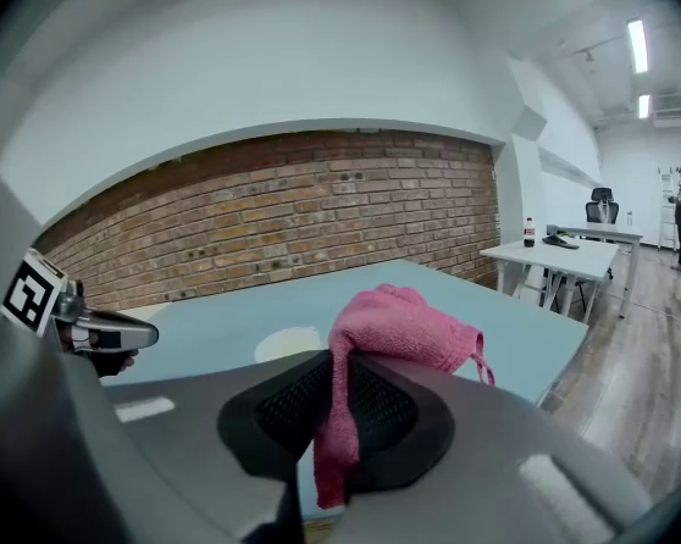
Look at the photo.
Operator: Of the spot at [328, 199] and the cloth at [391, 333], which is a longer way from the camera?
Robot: spot at [328, 199]
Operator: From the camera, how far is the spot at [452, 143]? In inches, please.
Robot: 33.2
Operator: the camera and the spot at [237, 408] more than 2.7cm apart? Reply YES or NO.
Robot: YES.
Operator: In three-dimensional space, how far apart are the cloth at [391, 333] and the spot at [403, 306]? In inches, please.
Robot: 0.7
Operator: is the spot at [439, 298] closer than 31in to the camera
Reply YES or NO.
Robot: YES.
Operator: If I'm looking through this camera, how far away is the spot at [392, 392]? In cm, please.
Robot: 6.8
